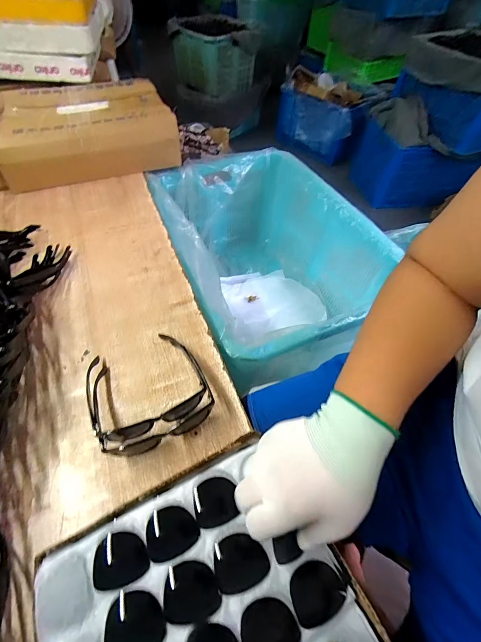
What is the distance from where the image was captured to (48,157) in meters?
0.71

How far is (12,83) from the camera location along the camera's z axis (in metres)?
0.81

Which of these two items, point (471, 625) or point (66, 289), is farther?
point (66, 289)

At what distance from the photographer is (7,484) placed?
0.37 metres

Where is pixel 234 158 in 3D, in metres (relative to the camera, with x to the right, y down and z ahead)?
(-0.021, -0.496, 0.913)

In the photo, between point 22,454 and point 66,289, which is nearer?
point 22,454

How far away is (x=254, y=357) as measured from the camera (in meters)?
0.53

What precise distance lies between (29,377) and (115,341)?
5.36 inches

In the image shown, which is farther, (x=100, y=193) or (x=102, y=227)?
(x=100, y=193)

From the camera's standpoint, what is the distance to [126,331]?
1.686 ft

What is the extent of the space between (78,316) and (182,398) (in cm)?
25.0

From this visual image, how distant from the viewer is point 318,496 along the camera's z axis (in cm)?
25.6

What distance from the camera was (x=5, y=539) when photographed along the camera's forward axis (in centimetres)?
34.1

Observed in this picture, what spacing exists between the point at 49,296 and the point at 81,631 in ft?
1.58

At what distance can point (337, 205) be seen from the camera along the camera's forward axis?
0.83 metres

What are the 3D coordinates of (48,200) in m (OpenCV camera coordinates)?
(-0.473, -0.296, 0.711)

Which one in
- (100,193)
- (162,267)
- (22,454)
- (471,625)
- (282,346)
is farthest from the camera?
(100,193)

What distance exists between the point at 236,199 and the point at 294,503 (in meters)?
0.93

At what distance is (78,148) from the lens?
722 millimetres

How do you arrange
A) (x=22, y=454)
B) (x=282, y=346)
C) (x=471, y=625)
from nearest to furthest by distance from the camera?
(x=471, y=625) < (x=22, y=454) < (x=282, y=346)

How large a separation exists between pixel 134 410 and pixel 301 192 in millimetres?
786

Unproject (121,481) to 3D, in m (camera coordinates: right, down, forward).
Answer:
(-0.151, 0.203, 0.379)

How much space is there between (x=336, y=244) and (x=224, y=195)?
38.4cm
